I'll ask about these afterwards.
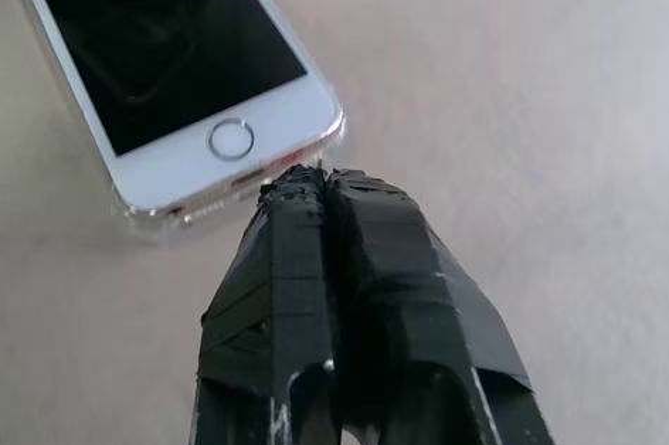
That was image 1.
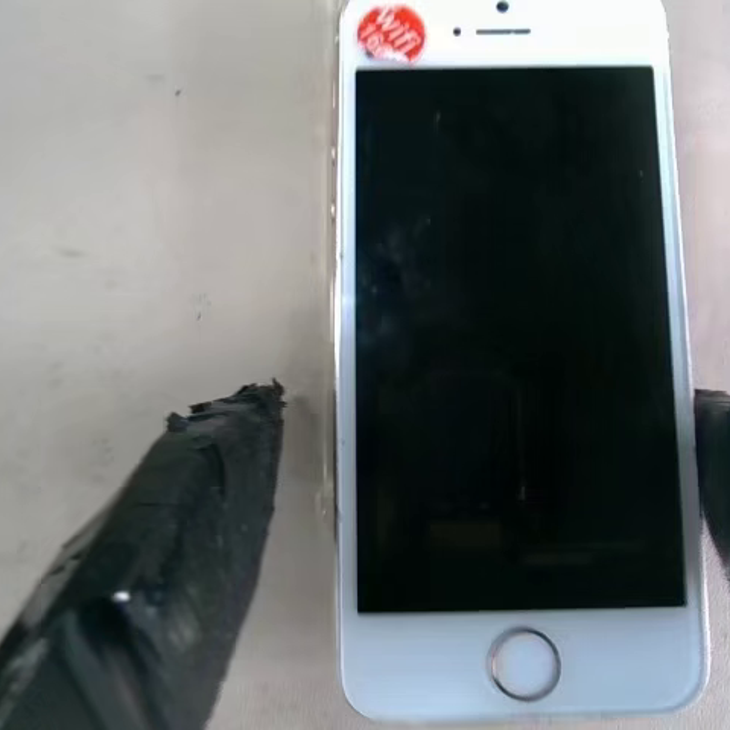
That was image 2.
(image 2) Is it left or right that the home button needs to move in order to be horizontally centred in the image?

left

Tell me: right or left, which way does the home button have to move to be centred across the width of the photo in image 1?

right

